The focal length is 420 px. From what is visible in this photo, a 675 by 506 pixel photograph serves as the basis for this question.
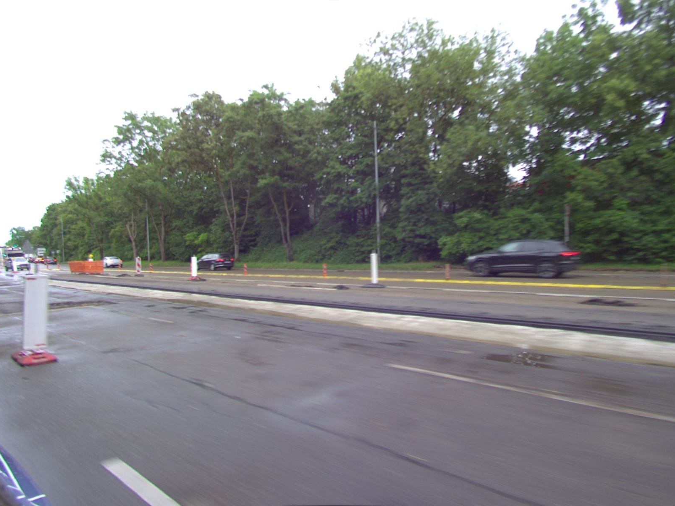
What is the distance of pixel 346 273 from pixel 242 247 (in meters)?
18.1

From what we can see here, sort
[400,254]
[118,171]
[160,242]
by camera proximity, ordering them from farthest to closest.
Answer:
[160,242] > [118,171] > [400,254]

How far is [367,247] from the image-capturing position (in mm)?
30413

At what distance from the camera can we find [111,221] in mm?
68364

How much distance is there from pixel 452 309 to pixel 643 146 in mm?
16550

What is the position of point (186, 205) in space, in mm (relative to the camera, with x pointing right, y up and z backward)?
(-17675, 5394, -49262)

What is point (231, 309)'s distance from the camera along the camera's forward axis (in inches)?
493

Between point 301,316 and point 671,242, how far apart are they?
67.4ft

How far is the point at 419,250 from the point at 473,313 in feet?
58.4

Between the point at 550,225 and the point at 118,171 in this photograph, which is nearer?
the point at 550,225

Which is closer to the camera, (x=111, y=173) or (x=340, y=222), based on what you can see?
(x=340, y=222)

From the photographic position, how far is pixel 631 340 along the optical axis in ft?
22.0

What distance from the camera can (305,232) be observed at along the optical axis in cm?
3847

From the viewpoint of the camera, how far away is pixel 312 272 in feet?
104

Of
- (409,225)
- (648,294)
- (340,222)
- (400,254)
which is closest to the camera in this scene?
(648,294)

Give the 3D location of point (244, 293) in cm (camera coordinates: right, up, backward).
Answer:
(-351, -148, -1586)

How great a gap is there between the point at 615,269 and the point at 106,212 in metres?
75.3

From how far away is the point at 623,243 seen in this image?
73.2 feet

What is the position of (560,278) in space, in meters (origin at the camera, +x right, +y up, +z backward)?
(9.42, -1.02, -17.86)

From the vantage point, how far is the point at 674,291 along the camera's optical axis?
12.5 m

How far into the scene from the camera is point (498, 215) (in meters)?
26.2

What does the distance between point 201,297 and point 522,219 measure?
16925 mm

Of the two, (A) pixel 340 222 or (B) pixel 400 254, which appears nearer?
(B) pixel 400 254
